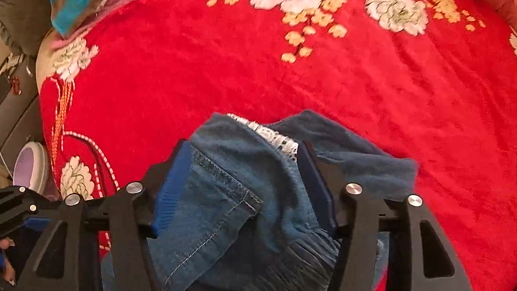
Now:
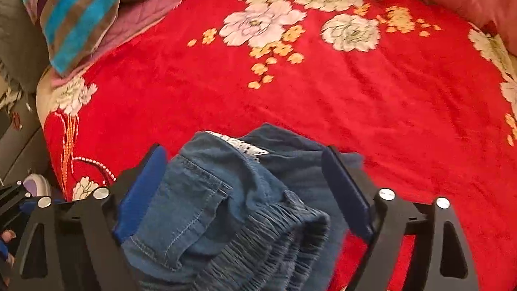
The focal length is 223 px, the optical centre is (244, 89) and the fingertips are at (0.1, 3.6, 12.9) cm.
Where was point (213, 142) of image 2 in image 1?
[237, 131]
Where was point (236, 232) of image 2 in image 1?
[267, 266]
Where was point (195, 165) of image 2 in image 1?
[211, 163]
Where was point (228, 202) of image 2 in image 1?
[257, 222]
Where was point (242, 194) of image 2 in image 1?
[276, 209]
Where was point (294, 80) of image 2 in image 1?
[337, 57]
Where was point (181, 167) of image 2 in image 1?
[193, 162]
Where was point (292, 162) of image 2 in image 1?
[340, 167]
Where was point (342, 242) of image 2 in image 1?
[384, 269]
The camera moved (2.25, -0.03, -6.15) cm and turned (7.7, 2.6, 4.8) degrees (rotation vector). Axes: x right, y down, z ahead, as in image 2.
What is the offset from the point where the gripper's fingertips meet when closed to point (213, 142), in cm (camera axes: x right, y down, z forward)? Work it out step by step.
Same point in image 1: (237, 131)
Lens distortion: small
Without the rotation = (237, 131) rotated by (-7.7, -2.6, -4.8) degrees = (231, 164)
Shift in y = 164 − 142 = 22 px
Pixels from centre = 164 − 89 = 75 px
Depth = (focal length × move down − pixels from centre × move ahead) / shift = (223 × (-0.03) − 75 × (-6.15)) / 22 = (-6.69 − (-461.25)) / 22 = 454.56 / 22 = 20.7 cm
Right of the camera = (x − centre x) × depth / focal length = (213 − 244) × 20.7 / 223 = -2.9 cm
Down from the camera = (y − centre y) × depth / focal length = (142 − 89) × 20.7 / 223 = 4.9 cm
From the fingertips = (right, down, depth) − fingertips = (-2.9, 4.9, 20.7) − (0.1, 3.6, 12.9) = (-3.0, 1.3, 7.8) cm
Would the fingertips close on that exact spot? no
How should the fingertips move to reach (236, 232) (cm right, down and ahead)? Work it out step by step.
Same point in image 1: (267, 266)
Lens distortion: too large to triangulate
Depth ≈ 14.4 cm
Right of the camera ≈ -0.6 cm
Down from the camera ≈ 10.8 cm
From the fingertips = (right, down, depth) − fingertips = (-0.6, 10.8, 14.4) − (0.1, 3.6, 12.9) = (-0.7, 7.2, 1.5) cm
Would the fingertips close on that exact spot? no
